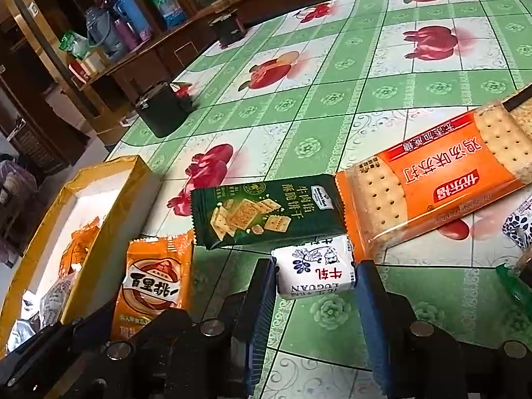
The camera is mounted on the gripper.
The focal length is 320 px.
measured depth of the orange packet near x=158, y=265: 16.2 centimeters
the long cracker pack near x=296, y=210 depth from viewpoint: 18.6 centimeters
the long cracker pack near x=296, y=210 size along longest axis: 9.0 centimeters
